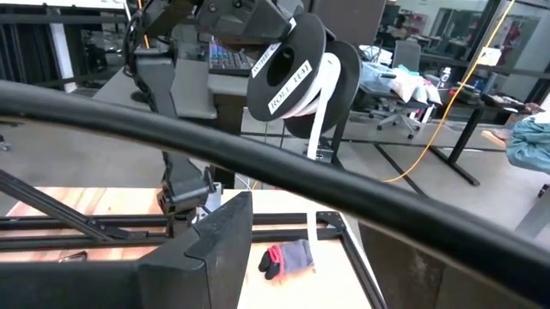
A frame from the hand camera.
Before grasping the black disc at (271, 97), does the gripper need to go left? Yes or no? yes
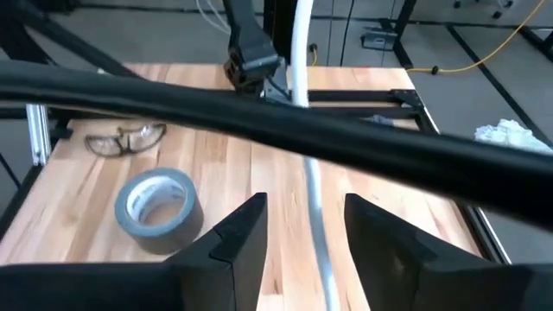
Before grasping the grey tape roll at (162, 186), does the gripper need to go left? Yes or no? yes
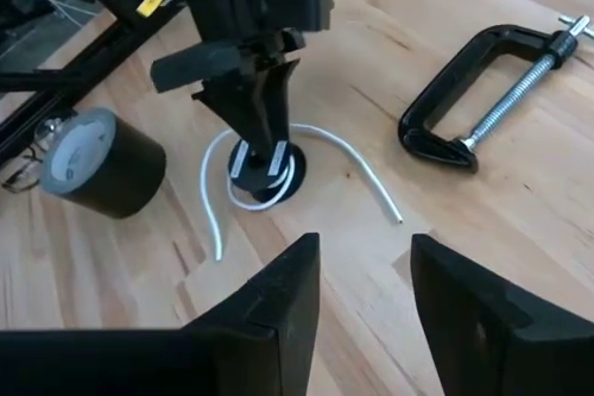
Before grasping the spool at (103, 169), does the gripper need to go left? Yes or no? yes
